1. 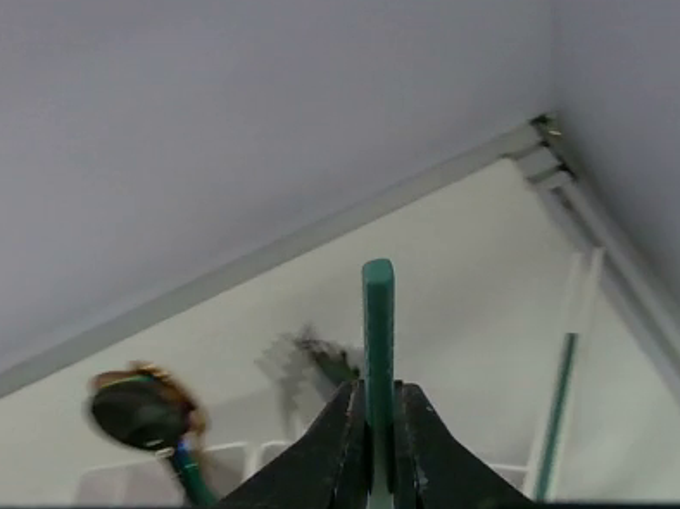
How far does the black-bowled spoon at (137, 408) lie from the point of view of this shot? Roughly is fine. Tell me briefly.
The black-bowled spoon at (137, 408) sits about 31 centimetres away.
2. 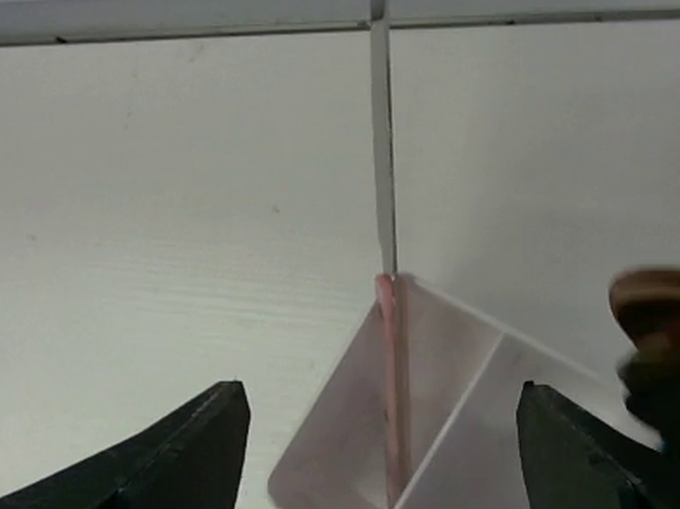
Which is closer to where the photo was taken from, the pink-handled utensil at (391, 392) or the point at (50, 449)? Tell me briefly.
Looks like the pink-handled utensil at (391, 392).
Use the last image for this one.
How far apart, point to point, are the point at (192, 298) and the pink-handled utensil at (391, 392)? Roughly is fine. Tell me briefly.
My estimate is 14 centimetres.
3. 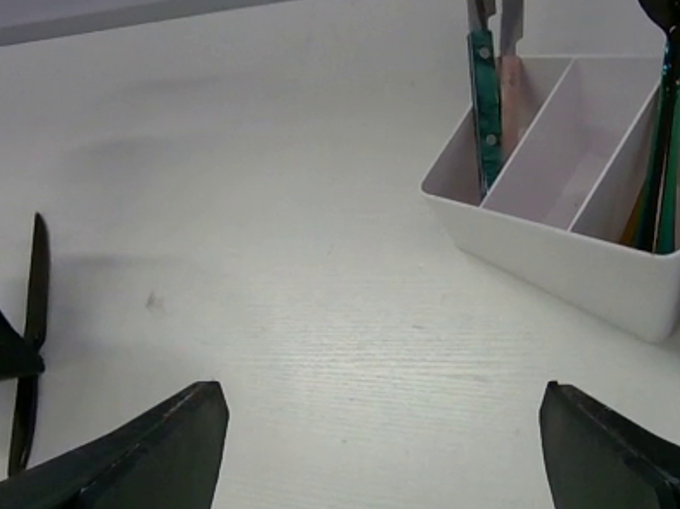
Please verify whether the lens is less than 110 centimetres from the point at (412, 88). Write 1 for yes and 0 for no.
1
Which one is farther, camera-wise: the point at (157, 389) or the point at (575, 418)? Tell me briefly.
The point at (157, 389) is the farther one.
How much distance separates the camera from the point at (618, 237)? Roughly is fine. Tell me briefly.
I'd estimate 33 centimetres.
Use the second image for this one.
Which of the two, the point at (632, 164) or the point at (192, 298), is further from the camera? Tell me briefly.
The point at (192, 298), by depth.
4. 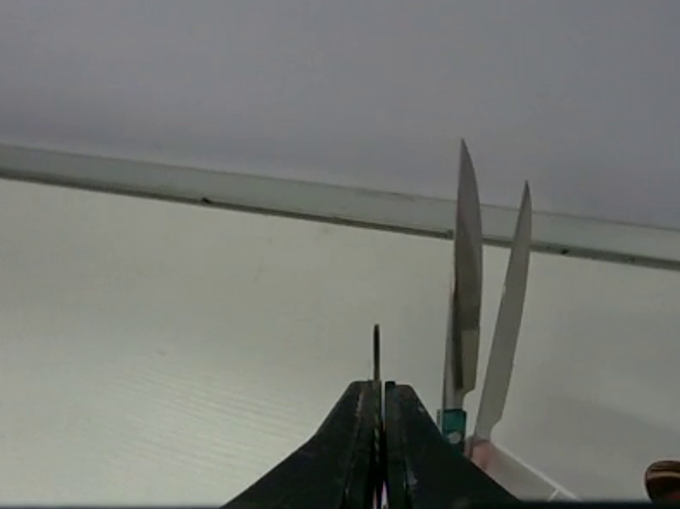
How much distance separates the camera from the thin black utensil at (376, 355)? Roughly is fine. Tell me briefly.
41 centimetres, roughly.
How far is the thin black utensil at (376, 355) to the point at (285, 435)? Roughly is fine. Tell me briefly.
Best guess: 7 centimetres.
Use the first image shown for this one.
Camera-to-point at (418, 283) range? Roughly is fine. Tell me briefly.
The point at (418, 283) sits about 51 centimetres away.
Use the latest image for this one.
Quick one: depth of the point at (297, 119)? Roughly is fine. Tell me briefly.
43 centimetres or so.
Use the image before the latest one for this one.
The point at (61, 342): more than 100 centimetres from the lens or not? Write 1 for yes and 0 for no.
0
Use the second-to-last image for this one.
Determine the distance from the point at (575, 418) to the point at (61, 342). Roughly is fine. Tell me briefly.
I'd say 47 centimetres.
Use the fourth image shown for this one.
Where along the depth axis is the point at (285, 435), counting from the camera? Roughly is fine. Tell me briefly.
That's 41 centimetres.
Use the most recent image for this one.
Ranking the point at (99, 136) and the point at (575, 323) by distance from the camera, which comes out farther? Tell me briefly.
The point at (99, 136) is the farther one.
